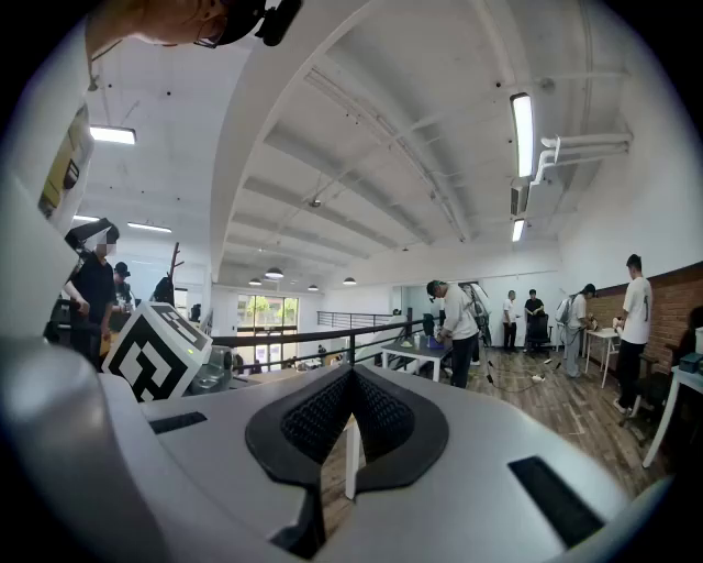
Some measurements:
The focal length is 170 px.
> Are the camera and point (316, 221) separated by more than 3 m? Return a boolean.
true
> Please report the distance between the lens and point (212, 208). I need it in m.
about 1.19 m
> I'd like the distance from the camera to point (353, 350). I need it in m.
about 1.88 m
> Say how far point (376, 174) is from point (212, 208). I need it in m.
about 2.58 m
